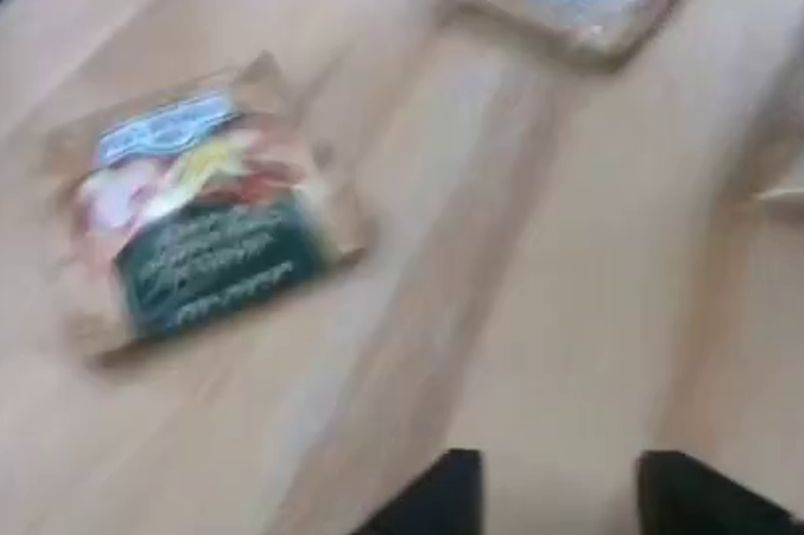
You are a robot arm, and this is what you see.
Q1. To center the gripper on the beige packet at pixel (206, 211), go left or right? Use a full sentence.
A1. The beige packet at pixel (206, 211) lies to the gripper's left.

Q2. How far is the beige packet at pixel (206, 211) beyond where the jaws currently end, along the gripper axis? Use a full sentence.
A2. Along the gripper's pointing direction, the beige packet at pixel (206, 211) lies ahead of the fingertips by 2.0 in.

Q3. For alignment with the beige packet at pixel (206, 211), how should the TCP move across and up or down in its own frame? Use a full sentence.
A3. It's 3.0 in left and 1.4 in up in the gripper's frame.

